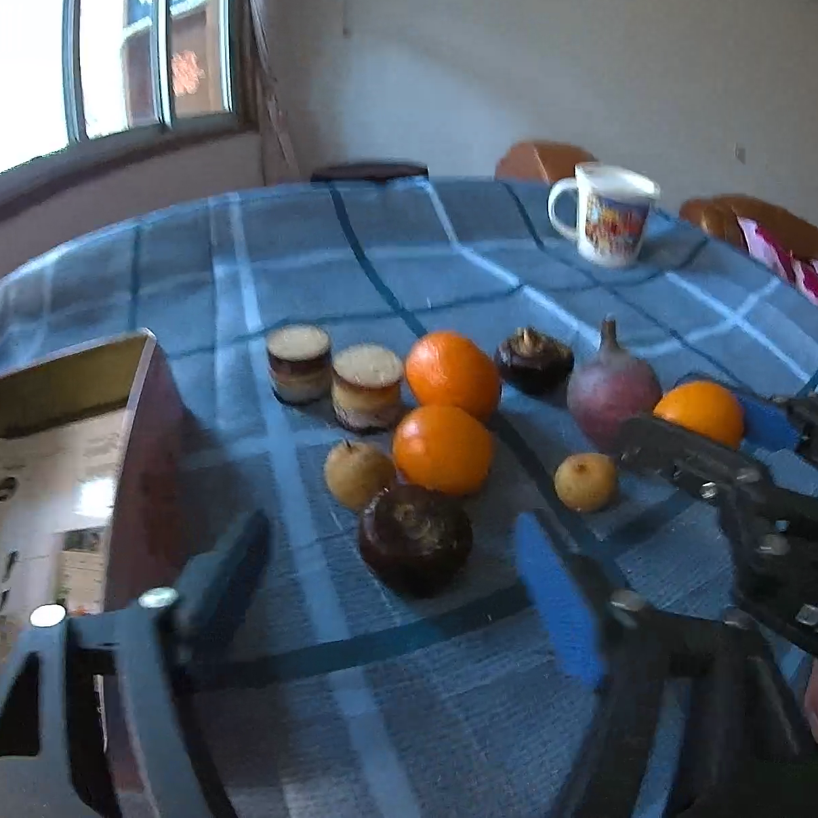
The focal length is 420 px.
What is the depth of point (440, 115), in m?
2.004
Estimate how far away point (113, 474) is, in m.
0.172
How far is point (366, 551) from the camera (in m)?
0.130
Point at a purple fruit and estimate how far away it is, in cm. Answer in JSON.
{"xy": [614, 387], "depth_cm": 16.6}
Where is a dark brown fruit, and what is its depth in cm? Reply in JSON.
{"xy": [414, 531], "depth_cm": 13.1}
